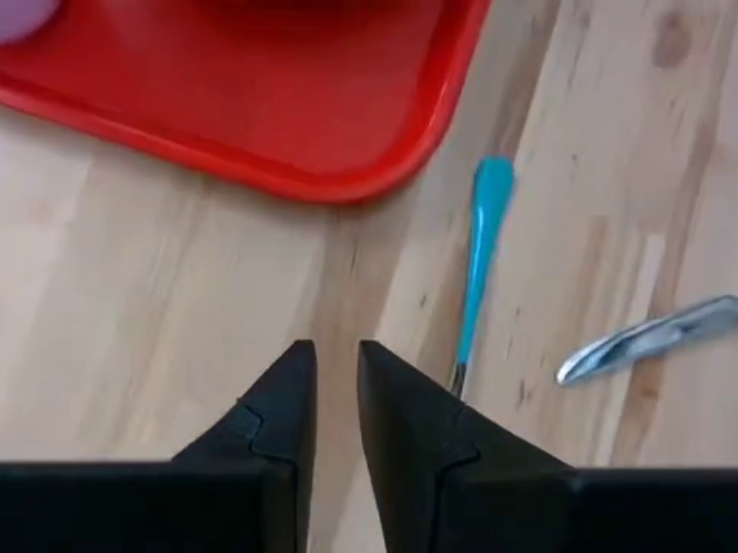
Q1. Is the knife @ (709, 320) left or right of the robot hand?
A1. right

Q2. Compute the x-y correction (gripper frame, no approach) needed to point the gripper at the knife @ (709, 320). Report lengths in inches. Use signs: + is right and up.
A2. (7.9, -1.9)

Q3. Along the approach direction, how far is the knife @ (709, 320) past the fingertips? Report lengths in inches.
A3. 5.3

